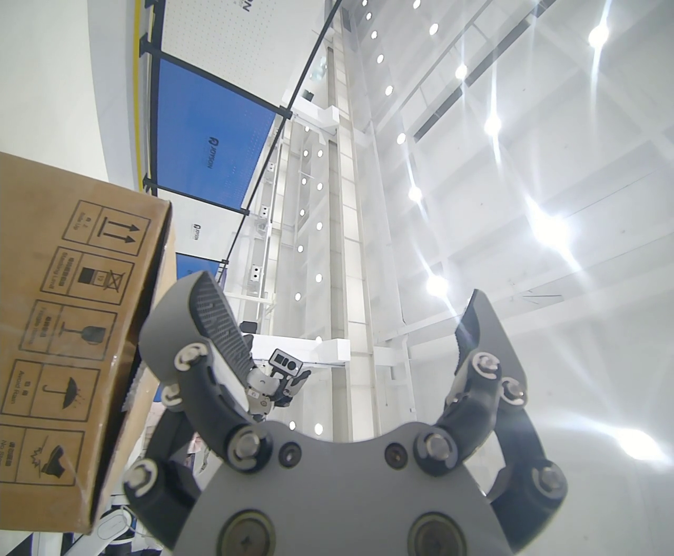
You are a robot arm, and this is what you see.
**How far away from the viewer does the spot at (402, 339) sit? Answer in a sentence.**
The z-distance from the camera to the spot at (402, 339) is 5.17 m.

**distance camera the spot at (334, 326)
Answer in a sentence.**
The spot at (334, 326) sits 6.13 m from the camera.

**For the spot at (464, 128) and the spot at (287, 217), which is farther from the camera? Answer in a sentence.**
Between the spot at (464, 128) and the spot at (287, 217), the greater distance from the camera belongs to the spot at (287, 217).

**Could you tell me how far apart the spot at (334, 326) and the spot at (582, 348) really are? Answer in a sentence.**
Measured point to point, the spot at (334, 326) and the spot at (582, 348) are 4.50 m apart.

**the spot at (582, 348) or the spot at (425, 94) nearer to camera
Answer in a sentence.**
From the camera's viewpoint, the closer of the spot at (582, 348) and the spot at (425, 94) is the spot at (582, 348).

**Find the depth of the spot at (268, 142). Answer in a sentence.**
The z-distance from the camera to the spot at (268, 142) is 2.61 m.

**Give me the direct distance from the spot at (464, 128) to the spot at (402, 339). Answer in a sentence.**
Measured point to point, the spot at (464, 128) and the spot at (402, 339) are 4.17 m apart.

